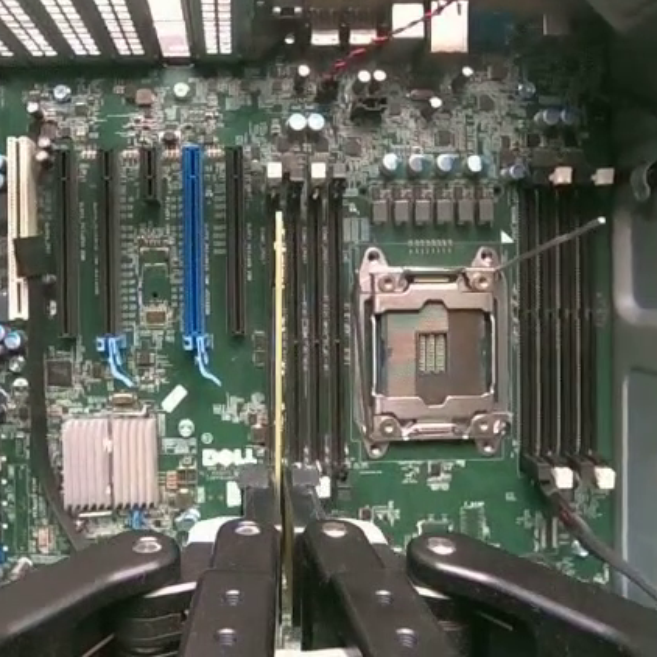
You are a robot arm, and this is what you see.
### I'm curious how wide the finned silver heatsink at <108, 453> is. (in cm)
That'd be about 4.4 cm.

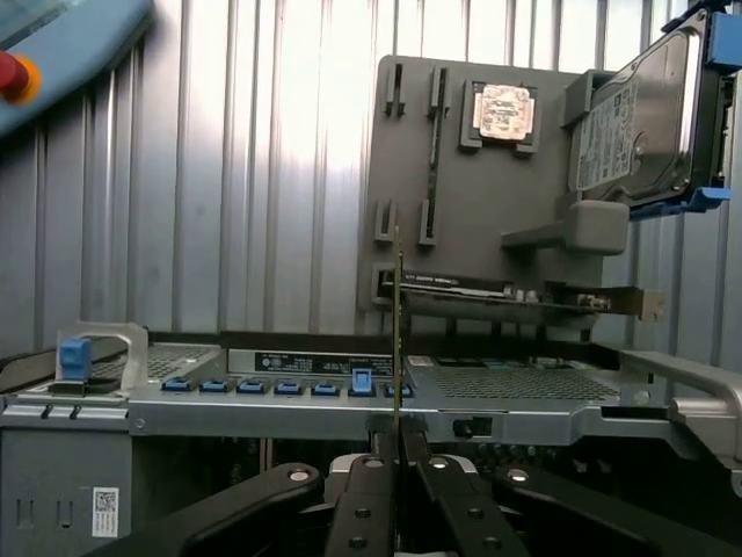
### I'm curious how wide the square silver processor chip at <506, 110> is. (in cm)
That'd be about 4.3 cm.

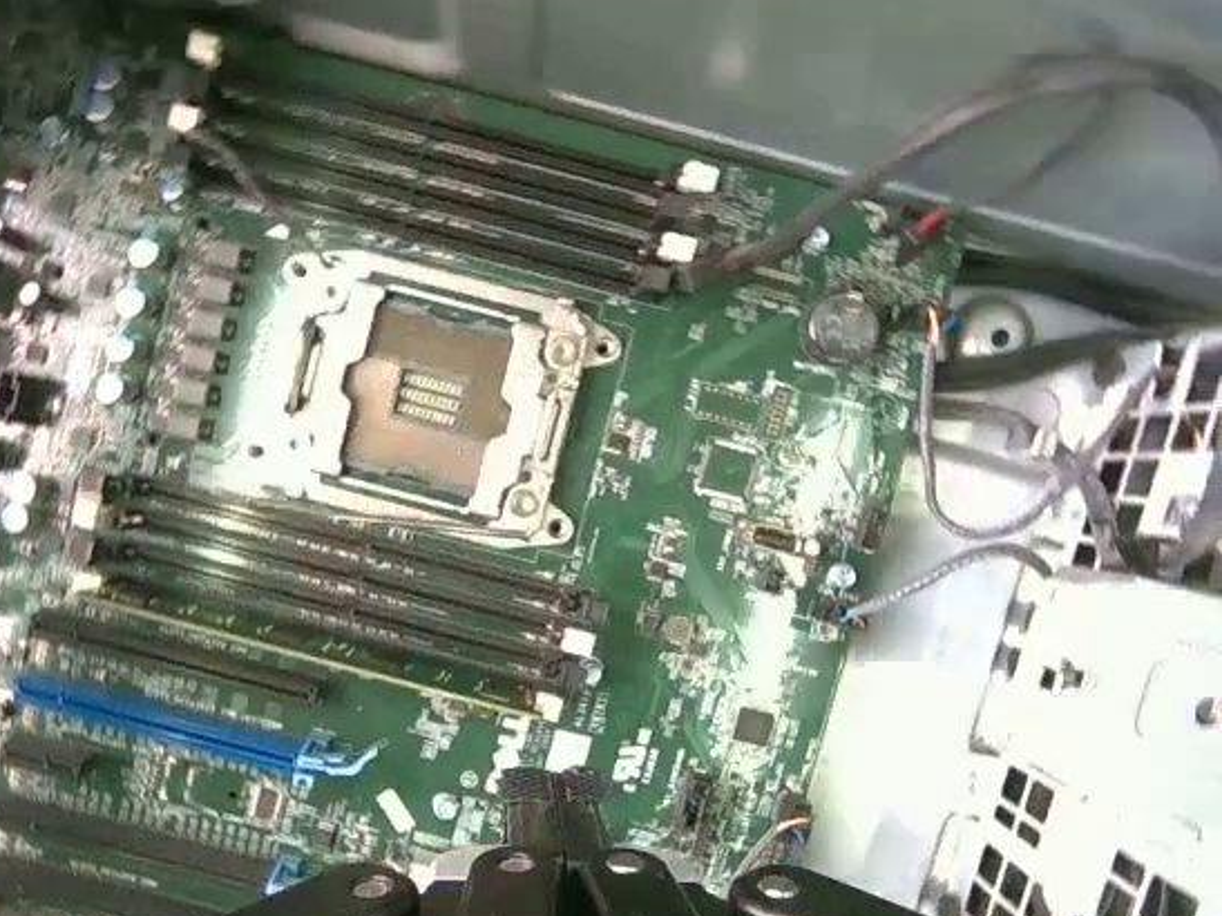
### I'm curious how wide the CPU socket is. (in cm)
That'd be about 9.5 cm.

